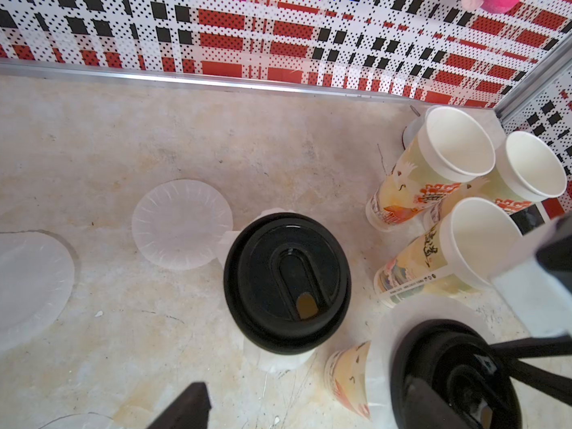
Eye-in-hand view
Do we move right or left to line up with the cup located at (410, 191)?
right
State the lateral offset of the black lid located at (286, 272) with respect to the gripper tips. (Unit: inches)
0.5 left
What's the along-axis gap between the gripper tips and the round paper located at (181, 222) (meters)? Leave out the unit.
0.262
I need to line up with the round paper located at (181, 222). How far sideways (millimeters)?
160 left
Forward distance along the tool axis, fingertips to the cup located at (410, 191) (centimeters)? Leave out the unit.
26.7
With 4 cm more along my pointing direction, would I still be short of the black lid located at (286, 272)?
yes
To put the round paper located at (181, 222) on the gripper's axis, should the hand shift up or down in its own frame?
down
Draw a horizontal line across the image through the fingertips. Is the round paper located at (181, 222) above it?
yes
